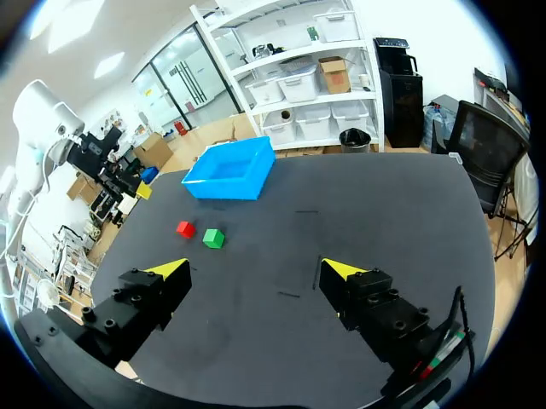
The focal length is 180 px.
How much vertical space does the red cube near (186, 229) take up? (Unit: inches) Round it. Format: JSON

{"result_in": 1}

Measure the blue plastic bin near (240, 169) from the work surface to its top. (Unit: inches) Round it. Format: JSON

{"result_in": 3}

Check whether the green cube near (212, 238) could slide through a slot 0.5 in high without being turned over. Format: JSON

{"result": false}

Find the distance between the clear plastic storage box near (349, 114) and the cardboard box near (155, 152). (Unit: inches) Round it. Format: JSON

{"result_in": 123}

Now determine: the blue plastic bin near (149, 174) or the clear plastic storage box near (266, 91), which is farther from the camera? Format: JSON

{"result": "blue plastic bin"}

